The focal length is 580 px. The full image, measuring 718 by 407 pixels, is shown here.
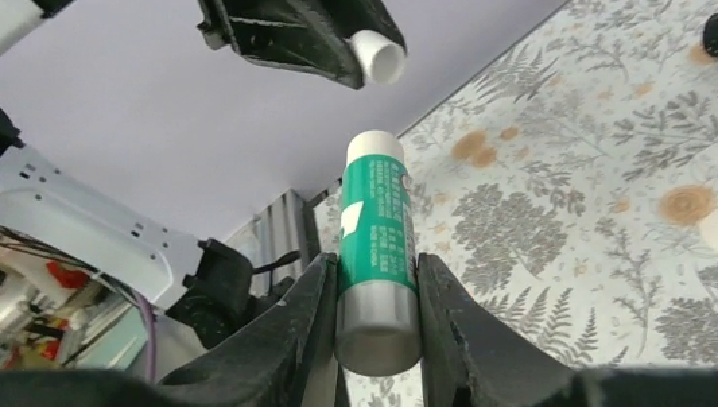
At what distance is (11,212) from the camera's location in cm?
49.5

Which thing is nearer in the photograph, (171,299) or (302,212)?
(171,299)

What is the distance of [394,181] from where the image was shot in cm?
15.8

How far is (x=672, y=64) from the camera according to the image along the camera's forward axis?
1.783ft

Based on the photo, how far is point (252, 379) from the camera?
0.071 metres

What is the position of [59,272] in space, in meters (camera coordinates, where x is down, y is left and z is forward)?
(0.127, 0.548, 1.089)

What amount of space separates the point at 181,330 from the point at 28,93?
1.253ft

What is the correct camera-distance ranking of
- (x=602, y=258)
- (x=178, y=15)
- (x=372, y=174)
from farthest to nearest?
(x=178, y=15), (x=602, y=258), (x=372, y=174)

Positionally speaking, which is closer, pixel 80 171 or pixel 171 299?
pixel 171 299

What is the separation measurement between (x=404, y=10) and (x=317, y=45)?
0.573 m

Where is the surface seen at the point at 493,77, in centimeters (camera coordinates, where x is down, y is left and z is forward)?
(-16.2, -17.3, 73.9)

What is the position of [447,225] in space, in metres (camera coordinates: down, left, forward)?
(0.023, -0.094, 0.614)

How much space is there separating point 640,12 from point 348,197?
0.601 meters

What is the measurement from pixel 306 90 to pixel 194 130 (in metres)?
0.169

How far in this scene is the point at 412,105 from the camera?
34.59 inches

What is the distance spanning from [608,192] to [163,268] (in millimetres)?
410

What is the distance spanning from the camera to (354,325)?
0.122 meters

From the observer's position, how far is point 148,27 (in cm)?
75.5

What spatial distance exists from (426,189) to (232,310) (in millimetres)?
258

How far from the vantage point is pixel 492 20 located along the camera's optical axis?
82.8 centimetres

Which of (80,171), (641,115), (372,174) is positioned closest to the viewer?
(372,174)

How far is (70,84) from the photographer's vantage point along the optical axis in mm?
776

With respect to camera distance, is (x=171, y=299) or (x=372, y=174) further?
(x=171, y=299)
